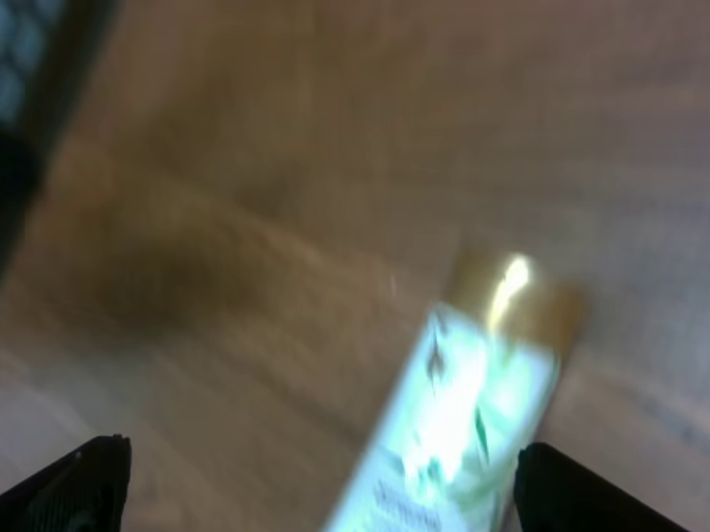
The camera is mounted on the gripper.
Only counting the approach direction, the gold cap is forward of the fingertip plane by 11.7cm.
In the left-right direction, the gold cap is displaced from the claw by 8.3cm right.
